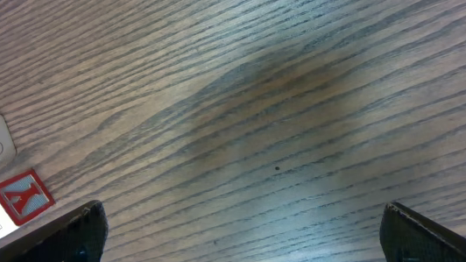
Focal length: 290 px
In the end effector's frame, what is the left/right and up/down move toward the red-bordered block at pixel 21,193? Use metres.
0.142 to the left, 0.051 down
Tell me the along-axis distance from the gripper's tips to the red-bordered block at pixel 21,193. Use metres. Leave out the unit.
0.070
